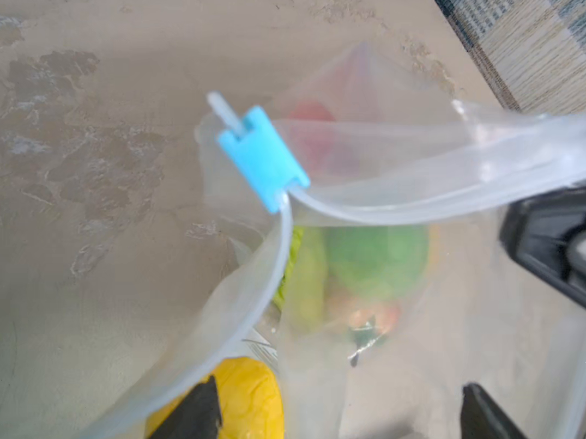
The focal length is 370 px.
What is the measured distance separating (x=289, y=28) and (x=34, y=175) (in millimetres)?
273

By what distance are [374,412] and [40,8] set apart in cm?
41.0

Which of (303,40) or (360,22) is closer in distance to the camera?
(303,40)

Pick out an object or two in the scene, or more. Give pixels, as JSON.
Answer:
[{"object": "zipper", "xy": [430, 203]}]

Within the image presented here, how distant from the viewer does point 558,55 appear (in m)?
0.459

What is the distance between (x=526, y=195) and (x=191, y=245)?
25.4 centimetres

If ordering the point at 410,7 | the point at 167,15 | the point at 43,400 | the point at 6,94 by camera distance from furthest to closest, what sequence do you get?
the point at 410,7
the point at 167,15
the point at 6,94
the point at 43,400

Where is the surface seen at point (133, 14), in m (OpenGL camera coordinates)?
(-0.142, 0.174, -0.343)

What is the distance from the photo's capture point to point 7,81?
292 mm

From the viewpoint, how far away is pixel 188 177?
0.313 meters

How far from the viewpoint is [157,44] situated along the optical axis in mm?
341

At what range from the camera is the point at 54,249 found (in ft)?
0.885

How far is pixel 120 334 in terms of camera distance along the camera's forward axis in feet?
0.874

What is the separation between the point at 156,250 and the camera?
289mm

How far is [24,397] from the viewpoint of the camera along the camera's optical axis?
0.796 feet

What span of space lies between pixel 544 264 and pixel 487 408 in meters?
0.037

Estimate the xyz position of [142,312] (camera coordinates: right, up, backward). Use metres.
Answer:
(-0.102, -0.059, -0.274)

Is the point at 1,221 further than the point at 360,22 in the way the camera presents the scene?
No
